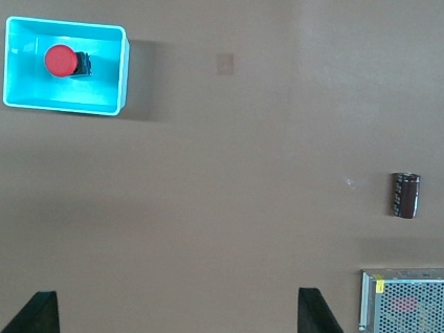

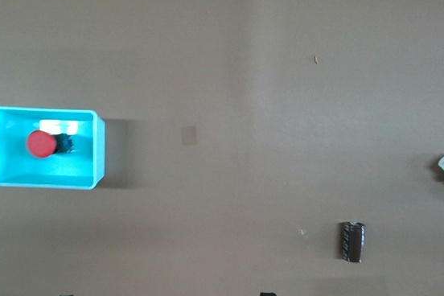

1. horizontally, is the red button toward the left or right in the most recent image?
Left
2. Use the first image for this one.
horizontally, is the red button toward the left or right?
Left
